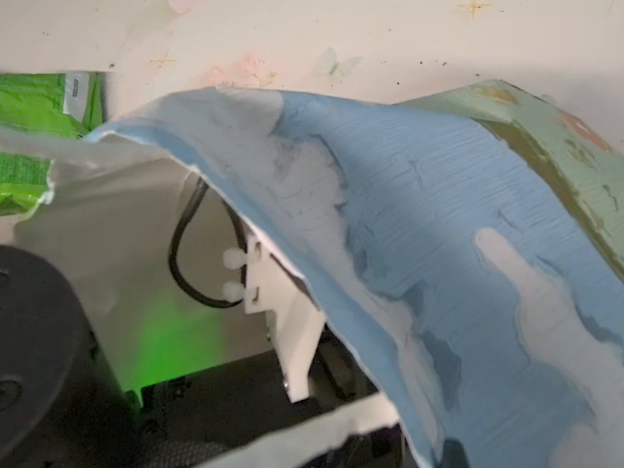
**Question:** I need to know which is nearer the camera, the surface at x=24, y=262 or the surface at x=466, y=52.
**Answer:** It's the surface at x=24, y=262.

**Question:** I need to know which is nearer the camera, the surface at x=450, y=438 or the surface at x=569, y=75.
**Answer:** It's the surface at x=450, y=438.

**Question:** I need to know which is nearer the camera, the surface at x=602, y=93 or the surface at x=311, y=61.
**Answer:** It's the surface at x=602, y=93.

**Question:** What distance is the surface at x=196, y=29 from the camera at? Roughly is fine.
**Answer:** Depth: 22 inches.

